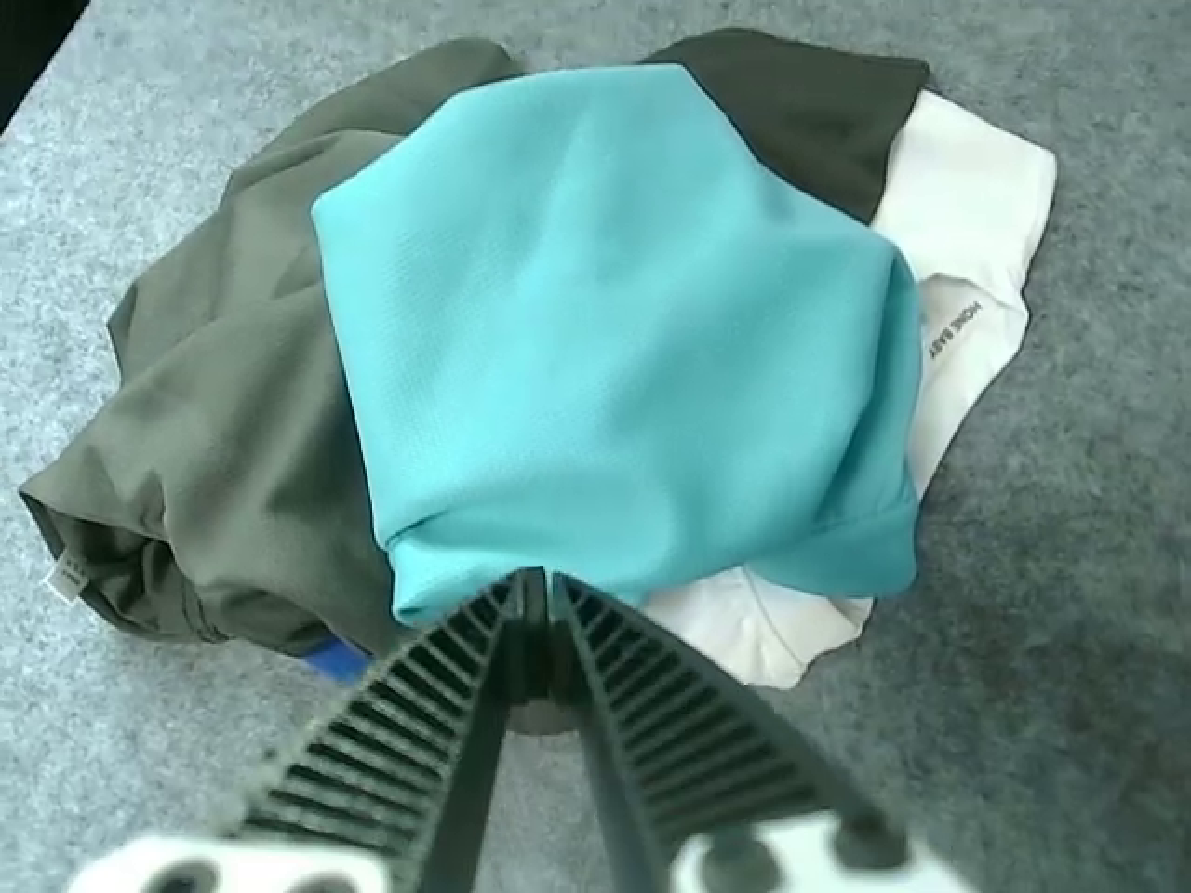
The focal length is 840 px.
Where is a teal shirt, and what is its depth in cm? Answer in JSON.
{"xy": [629, 361], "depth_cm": 19.9}
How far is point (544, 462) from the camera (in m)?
0.196
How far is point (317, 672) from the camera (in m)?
0.291
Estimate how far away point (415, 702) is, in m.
0.100
